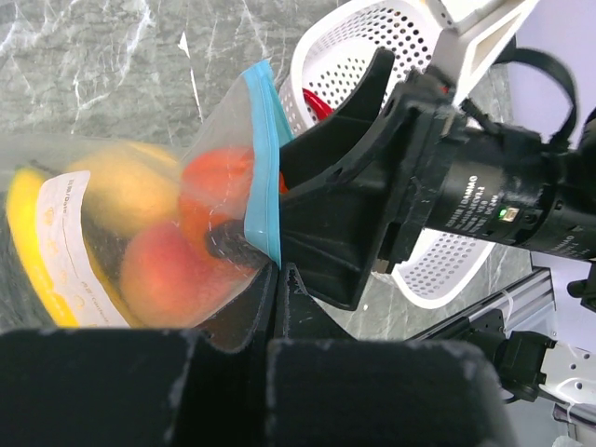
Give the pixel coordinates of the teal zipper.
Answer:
(265, 168)

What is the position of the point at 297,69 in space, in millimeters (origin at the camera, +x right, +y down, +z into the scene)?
(1, -147, 342)

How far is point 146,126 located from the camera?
35.7cm

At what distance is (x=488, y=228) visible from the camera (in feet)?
0.582

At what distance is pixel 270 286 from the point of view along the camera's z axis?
113 millimetres

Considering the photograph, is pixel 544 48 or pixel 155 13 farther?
pixel 544 48

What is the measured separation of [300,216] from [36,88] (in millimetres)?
293

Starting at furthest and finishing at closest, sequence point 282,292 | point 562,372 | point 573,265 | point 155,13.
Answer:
point 573,265, point 562,372, point 155,13, point 282,292

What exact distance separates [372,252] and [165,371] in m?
0.134

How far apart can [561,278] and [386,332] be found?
46.6 centimetres

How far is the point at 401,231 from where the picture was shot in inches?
6.54

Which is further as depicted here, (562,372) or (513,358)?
(513,358)

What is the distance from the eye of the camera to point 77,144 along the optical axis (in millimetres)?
320

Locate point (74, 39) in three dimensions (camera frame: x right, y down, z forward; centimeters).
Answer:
(-20.1, -16.9, 32.6)

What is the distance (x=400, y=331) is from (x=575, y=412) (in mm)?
506

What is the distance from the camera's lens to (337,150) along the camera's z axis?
0.231m

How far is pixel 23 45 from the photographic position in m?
0.307

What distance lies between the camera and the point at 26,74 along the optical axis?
30.9 cm
